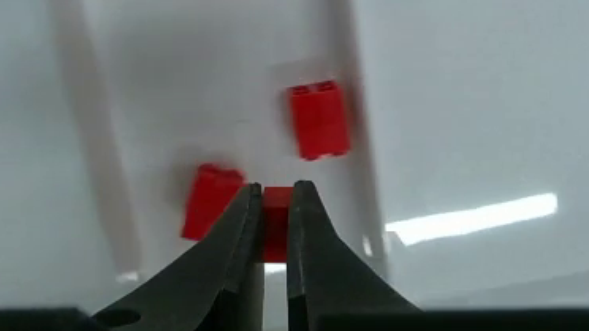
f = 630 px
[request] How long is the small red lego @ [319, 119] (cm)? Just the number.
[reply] 2.2
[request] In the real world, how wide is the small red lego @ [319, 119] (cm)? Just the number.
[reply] 1.6
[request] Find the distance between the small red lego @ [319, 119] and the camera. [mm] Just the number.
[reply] 194
